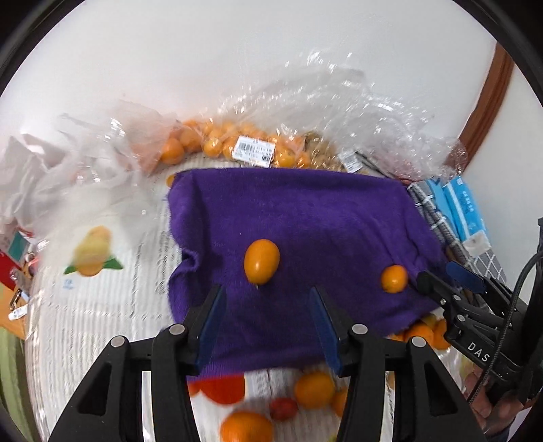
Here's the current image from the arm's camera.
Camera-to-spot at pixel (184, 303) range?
14.3 centimetres
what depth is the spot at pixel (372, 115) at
32.1 centimetres
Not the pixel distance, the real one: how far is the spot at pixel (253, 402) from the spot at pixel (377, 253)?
22.2 centimetres
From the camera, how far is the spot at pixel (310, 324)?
18.2 centimetres
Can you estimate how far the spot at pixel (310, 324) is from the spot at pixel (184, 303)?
11.4 centimetres
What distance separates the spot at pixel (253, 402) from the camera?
13.7 centimetres
